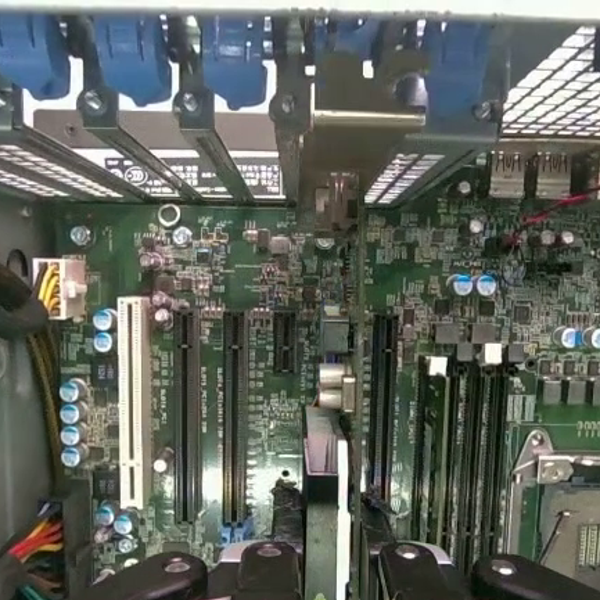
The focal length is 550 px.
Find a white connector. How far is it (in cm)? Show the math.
Position in the image: (132, 336)
Edges: (133, 297), (136, 507)
Size in the image = √((136 − 133)² + (507 − 297)²) = 210 px
Actual size ≈ 8.5 cm
Depth = focal length × actual size / size in the image = 550 × 8.5 / 210 = 22.3 cm
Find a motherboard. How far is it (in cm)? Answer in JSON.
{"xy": [517, 384], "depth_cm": 22.9}
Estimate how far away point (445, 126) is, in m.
0.114
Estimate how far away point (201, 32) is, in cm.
10.0
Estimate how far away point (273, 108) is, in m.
0.114
